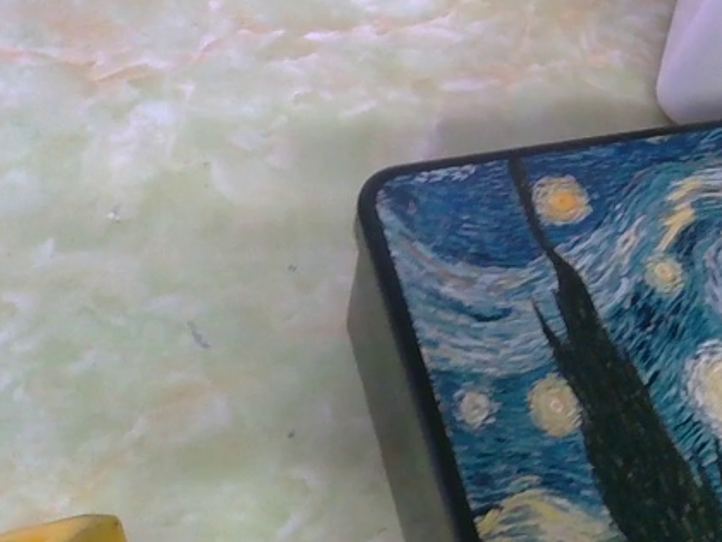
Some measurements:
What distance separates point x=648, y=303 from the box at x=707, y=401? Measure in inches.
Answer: about 1.2 in
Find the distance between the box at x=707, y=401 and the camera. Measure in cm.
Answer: about 17.1 cm
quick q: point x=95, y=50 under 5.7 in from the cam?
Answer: no
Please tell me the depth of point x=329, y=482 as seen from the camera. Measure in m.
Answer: about 0.236 m
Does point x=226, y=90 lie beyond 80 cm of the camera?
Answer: no
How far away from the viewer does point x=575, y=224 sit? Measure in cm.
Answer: about 19.3 cm
